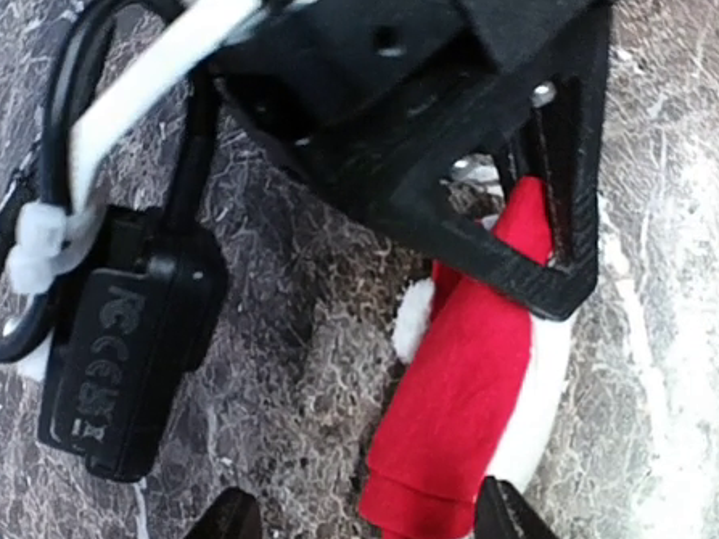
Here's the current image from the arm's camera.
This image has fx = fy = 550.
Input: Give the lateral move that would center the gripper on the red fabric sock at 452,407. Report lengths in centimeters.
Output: right 2.1 cm
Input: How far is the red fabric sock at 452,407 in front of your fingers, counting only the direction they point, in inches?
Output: ~1.3 in
